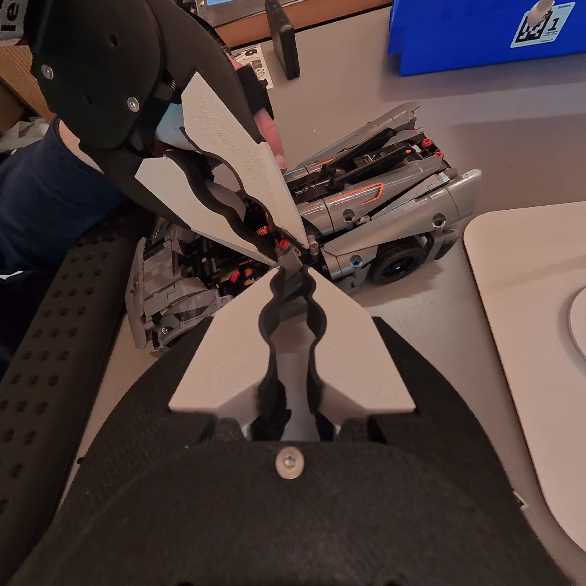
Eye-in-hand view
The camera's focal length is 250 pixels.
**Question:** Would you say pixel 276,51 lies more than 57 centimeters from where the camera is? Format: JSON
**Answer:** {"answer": false}

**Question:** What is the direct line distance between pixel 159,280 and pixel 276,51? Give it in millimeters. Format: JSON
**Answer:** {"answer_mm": 449}

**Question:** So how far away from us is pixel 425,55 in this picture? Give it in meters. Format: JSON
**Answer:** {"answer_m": 0.299}

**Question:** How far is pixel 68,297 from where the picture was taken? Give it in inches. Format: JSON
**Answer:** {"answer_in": 10.0}

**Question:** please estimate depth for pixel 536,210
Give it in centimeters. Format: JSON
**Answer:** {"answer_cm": 20.5}

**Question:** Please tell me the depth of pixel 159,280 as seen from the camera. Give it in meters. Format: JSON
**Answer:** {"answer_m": 0.196}

